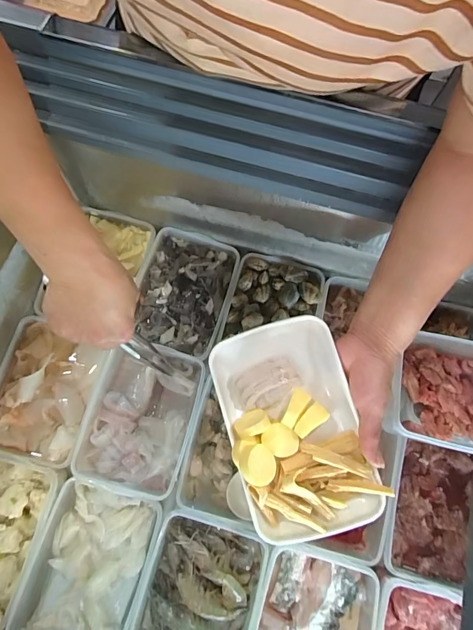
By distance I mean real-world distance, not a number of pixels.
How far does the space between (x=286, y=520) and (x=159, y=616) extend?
0.202 meters

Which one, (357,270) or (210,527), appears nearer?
(210,527)

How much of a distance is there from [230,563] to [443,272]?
39.6 cm

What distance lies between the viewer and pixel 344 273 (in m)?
0.555

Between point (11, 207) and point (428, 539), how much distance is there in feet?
1.916

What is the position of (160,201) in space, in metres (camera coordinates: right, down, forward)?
(-0.102, -0.152, 0.517)

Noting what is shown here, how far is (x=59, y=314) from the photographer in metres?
0.350

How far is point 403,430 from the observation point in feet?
1.393

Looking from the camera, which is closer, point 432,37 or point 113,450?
point 432,37

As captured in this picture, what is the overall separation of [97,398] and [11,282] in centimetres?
18.0

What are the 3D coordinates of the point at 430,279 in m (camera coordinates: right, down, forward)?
(0.175, -0.032, 0.351)

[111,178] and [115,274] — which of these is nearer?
[115,274]

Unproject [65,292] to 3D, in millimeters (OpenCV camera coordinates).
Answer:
(-149, -20, 339)

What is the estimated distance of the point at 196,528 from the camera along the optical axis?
0.470m

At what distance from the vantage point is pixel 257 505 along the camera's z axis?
1.277 ft

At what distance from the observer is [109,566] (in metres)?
0.460

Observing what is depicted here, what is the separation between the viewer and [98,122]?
0.438 m

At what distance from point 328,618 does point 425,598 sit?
11.4 cm

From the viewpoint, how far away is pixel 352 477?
38.9 centimetres

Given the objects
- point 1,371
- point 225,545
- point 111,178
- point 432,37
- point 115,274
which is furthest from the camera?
point 111,178

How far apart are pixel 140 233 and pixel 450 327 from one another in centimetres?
46.8

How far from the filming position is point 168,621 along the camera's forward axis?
438 mm

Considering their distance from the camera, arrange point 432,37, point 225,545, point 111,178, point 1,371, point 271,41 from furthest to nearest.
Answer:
point 111,178, point 1,371, point 225,545, point 271,41, point 432,37
